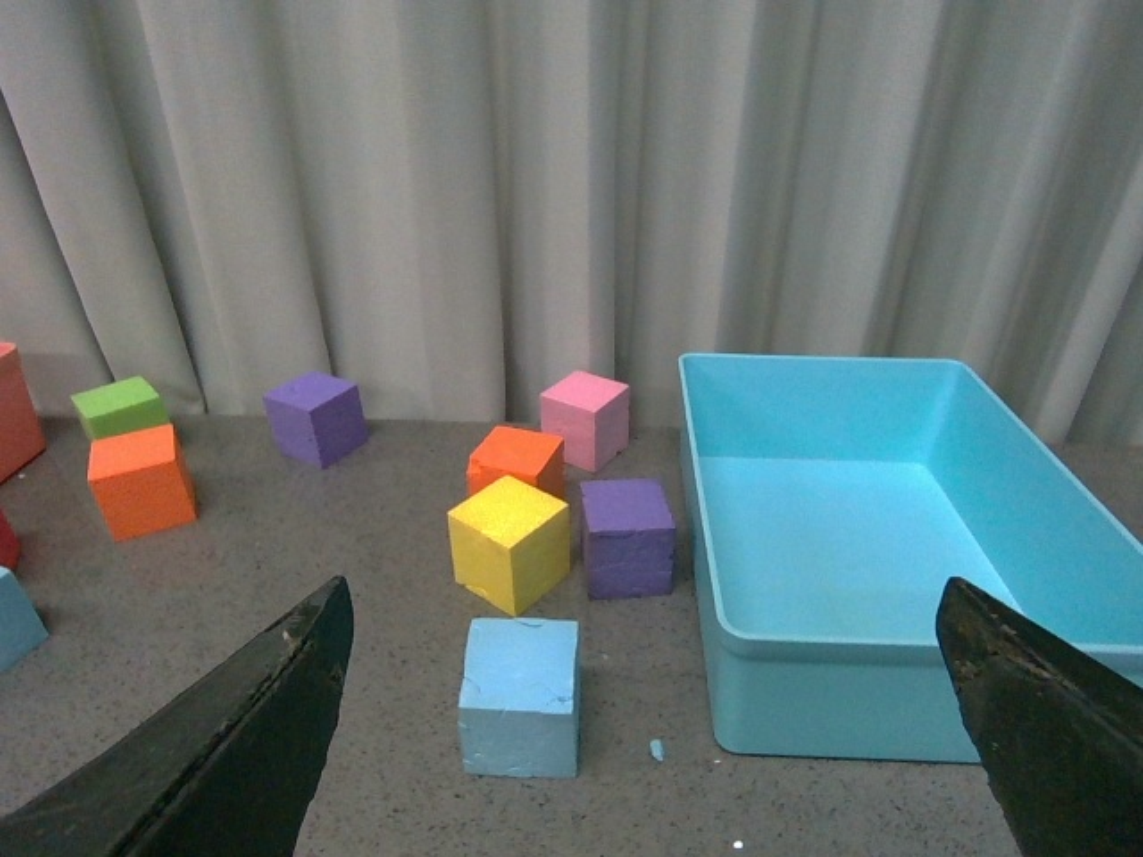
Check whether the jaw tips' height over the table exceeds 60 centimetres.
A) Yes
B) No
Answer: B
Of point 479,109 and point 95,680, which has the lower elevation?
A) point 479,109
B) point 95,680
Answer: B
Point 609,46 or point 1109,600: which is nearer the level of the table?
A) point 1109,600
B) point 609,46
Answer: A
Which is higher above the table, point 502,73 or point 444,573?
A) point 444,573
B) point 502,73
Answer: B
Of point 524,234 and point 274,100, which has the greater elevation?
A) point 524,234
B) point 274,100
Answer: B
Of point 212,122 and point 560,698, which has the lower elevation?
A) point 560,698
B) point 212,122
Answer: A
